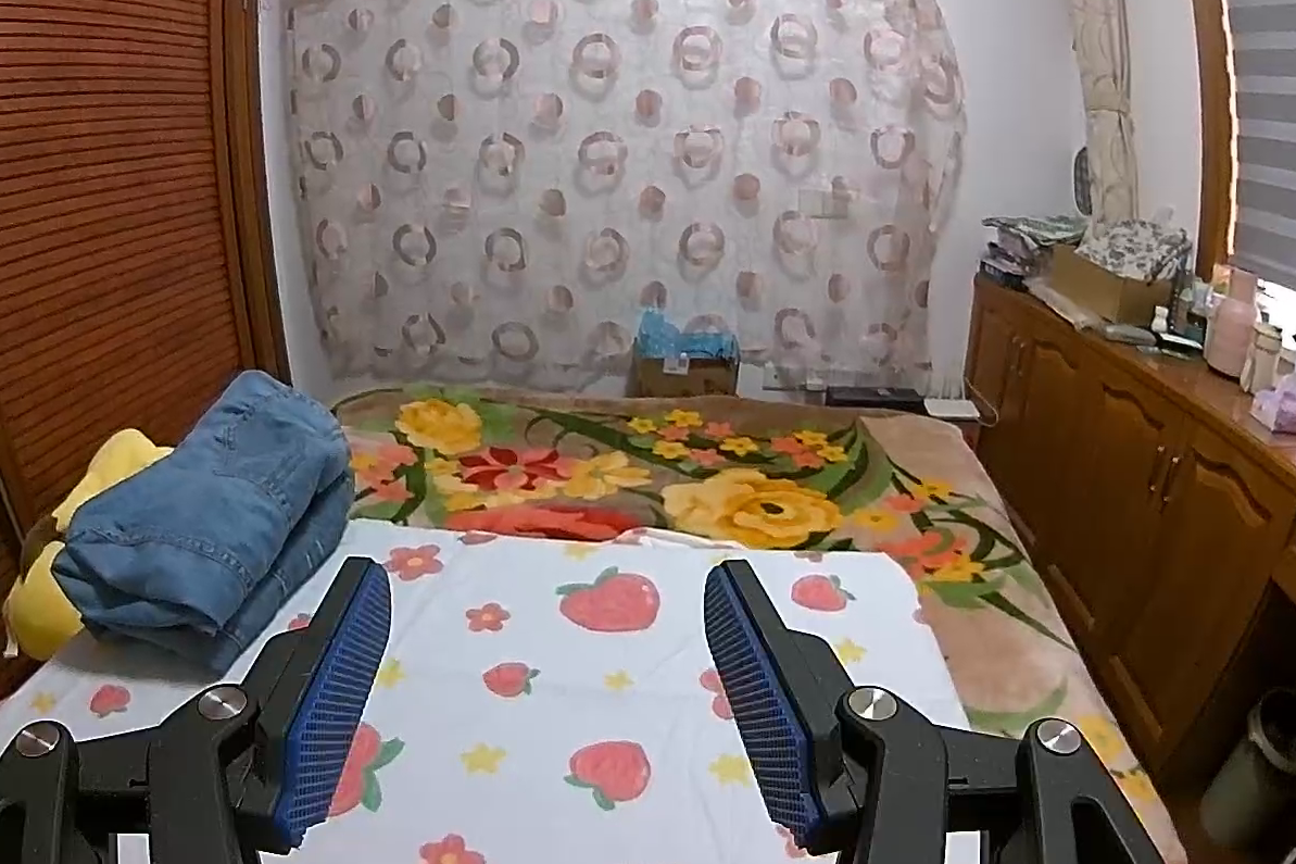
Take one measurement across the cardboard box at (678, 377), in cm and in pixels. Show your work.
True span: about 33.2 cm
Endpoints: (629, 374), (737, 381)
Span in the image = sqrt((737 - 629)^2 + (381 - 374)^2) = 108 px
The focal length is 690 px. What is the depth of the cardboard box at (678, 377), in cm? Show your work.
Depth = focal length * true span / span in the image = 690 * 33.2 / 108 = 212.1 cm
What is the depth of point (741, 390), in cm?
215.8
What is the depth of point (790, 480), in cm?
116.6
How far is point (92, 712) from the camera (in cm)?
34.5
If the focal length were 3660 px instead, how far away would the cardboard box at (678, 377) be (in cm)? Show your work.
Depth = focal length * true span / span in the image = 3660 * 33.2 / 108 = 1125.1 cm
